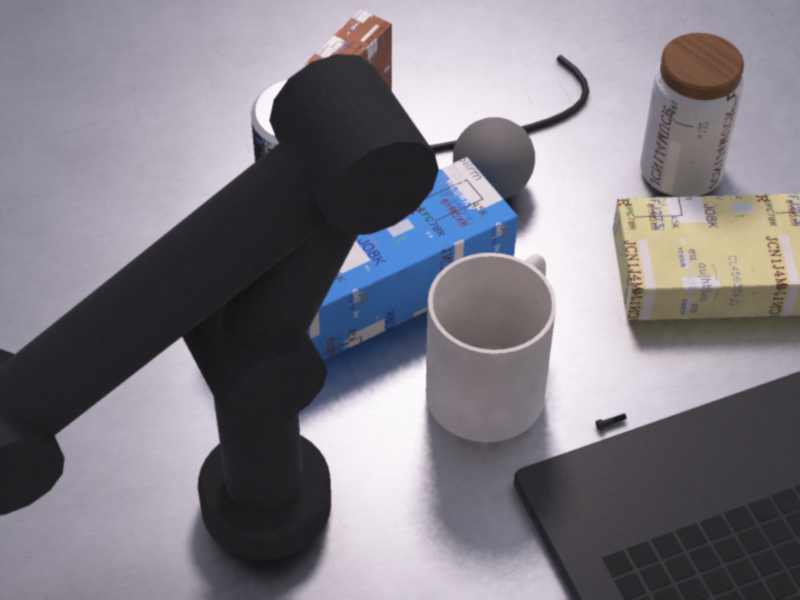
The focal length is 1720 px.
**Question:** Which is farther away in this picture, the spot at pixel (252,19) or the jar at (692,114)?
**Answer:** spot at pixel (252,19)

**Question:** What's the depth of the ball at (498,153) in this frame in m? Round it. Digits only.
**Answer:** 1.3

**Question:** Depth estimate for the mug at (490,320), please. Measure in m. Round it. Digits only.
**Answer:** 1.3

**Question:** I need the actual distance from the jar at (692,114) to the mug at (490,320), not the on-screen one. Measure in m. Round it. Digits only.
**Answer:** 0.2

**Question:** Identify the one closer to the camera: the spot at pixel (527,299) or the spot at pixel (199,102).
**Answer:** spot at pixel (527,299)

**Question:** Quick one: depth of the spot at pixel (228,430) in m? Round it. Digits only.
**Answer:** 1.1

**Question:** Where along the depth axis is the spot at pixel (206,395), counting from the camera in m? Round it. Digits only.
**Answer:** 1.3

